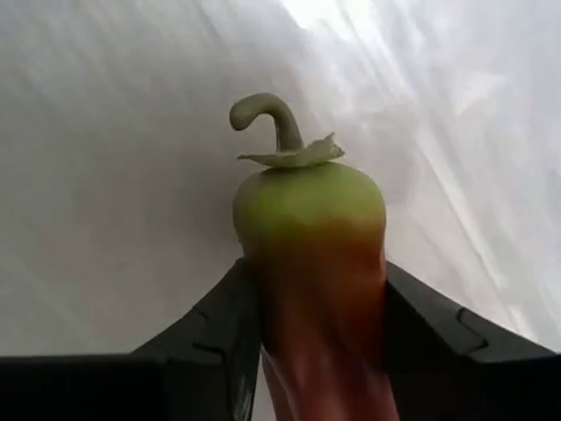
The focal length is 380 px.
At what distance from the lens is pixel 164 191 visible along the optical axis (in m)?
0.11

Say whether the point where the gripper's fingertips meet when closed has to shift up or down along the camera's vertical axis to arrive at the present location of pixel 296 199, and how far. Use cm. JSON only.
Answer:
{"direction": "up", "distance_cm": 2.1}

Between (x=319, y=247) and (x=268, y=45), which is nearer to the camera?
(x=319, y=247)

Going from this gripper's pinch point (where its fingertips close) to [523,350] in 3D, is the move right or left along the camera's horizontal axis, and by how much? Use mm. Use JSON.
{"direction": "right", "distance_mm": 28}

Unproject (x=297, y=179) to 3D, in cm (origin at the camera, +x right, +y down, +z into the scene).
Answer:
(0.4, -0.6, 8.0)

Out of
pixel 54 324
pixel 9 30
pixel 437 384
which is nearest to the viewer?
pixel 437 384

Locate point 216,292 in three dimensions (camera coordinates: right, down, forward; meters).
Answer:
(-0.014, 0.018, 0.083)

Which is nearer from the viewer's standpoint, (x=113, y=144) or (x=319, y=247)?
(x=319, y=247)

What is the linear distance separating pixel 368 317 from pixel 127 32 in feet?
0.30

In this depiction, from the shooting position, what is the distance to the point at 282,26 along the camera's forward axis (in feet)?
0.33

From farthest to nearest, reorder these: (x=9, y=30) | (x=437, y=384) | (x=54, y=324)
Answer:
(x=54, y=324) → (x=9, y=30) → (x=437, y=384)

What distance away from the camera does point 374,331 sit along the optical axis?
83mm

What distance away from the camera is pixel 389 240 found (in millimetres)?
124

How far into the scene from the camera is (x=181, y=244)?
0.12 m

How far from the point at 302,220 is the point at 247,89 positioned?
0.05 metres

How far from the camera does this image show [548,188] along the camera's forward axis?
123 mm

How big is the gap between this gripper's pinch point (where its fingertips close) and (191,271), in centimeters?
4.1

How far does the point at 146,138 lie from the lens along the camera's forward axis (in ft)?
0.35

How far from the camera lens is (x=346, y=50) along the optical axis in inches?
4.10

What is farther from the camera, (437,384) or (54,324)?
(54,324)

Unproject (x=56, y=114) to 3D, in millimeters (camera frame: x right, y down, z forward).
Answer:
(-61, -26, 103)

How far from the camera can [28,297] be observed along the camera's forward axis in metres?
0.12

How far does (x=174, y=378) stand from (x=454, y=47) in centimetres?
10.9

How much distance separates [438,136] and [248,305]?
0.08 metres

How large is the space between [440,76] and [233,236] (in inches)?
3.04

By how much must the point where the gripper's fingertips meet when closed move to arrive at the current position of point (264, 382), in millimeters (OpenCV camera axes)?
(-16, 44, 29)

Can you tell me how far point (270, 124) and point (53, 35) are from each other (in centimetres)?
6.1
